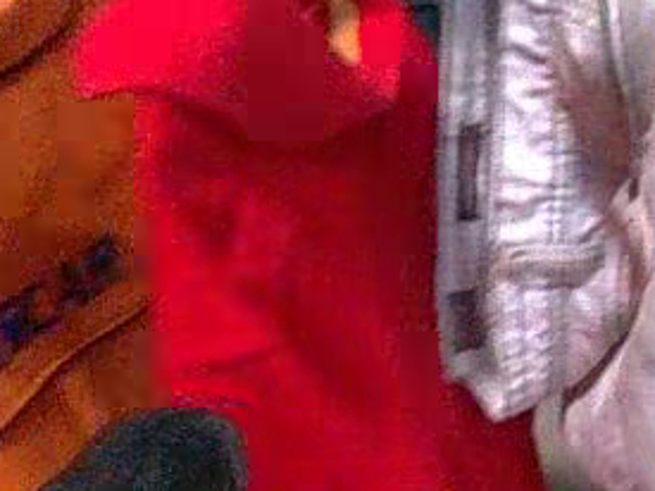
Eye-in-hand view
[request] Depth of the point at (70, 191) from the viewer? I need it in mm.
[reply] 424 mm from the camera.
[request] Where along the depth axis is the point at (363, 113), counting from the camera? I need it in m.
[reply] 0.396 m or so.
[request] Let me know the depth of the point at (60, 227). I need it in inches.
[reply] The depth is 16.7 in.
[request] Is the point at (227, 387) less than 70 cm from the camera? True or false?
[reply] true
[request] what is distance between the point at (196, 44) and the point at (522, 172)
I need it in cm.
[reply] It's about 15.3 cm.
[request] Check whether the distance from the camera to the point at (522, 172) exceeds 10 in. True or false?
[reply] true
